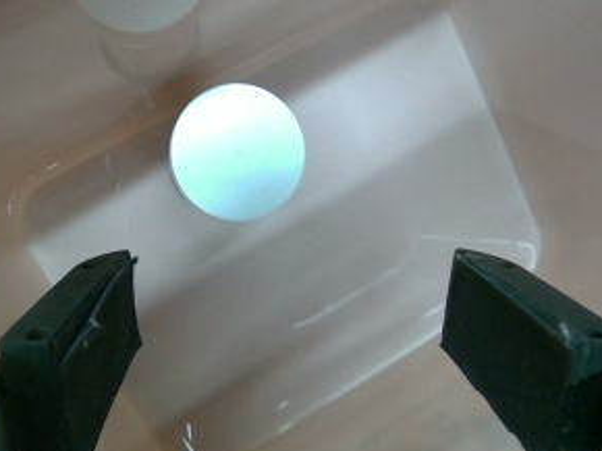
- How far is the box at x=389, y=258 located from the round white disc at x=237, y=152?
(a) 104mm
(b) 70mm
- (a)
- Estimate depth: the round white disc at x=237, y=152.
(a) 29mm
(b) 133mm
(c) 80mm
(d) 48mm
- (b)
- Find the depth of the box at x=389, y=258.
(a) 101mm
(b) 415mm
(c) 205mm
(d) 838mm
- (c)
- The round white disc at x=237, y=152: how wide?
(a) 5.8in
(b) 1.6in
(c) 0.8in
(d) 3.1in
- (b)
